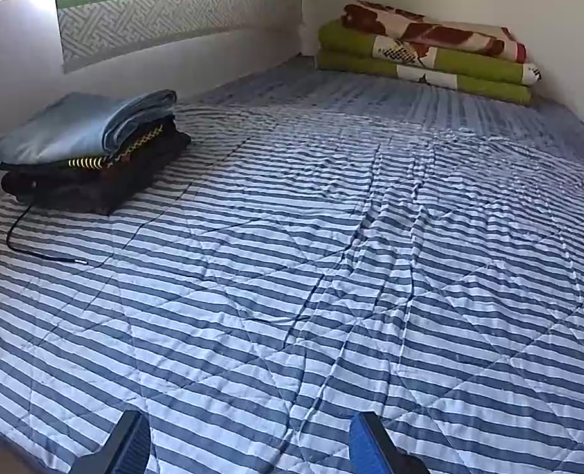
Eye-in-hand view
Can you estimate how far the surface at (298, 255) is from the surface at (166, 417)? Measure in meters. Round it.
Best guess: 0.23 metres.
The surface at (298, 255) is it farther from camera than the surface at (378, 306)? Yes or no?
yes
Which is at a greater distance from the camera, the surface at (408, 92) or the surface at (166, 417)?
The surface at (408, 92), I'd say.
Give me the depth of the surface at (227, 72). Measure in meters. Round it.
Its depth is about 1.32 metres.
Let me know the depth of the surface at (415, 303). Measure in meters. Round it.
The surface at (415, 303) sits about 0.38 metres away.
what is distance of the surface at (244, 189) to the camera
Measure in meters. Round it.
Estimated at 0.58 metres.
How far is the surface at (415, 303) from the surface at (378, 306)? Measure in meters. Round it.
My estimate is 0.04 metres.
